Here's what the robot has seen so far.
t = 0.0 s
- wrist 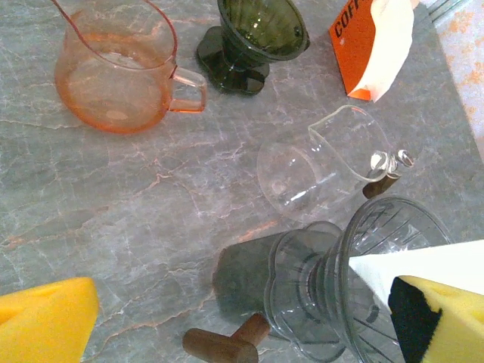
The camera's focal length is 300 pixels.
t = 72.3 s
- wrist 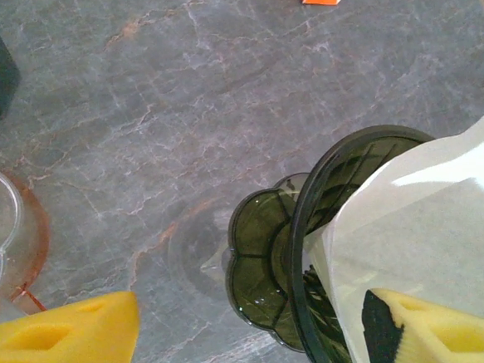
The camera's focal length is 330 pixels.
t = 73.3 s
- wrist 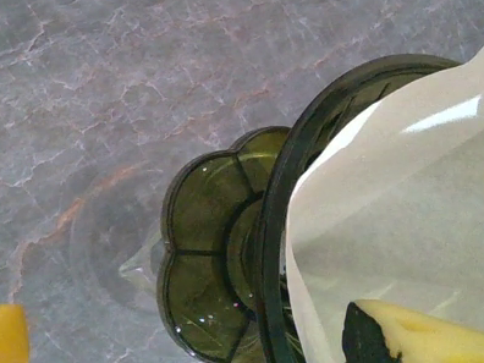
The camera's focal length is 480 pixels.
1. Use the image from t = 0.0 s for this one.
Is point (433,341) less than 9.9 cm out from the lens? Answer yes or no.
Yes.
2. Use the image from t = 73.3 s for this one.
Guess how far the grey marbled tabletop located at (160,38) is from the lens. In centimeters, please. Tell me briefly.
It's roughly 29.3 cm from the lens.
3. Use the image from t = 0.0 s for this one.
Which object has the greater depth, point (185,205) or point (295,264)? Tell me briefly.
Point (185,205) is deeper.
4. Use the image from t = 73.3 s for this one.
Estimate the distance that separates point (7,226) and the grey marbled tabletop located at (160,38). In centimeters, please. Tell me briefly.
It's about 14.4 cm.
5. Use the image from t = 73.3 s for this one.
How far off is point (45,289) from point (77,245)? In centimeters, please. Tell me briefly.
About 2.8 cm, straight-line.
